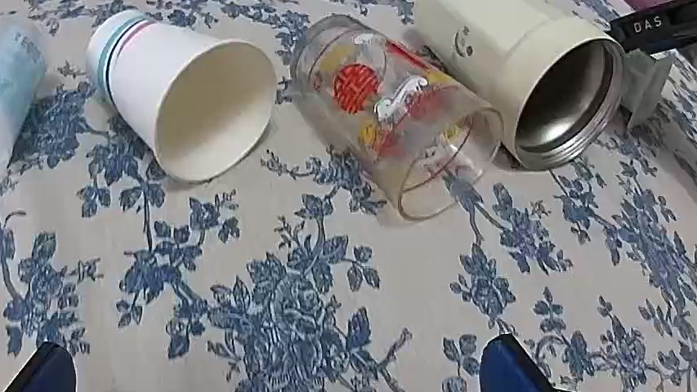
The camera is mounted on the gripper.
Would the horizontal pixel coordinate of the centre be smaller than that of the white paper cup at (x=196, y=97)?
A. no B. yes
A
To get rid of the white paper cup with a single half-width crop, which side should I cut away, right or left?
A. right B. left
B
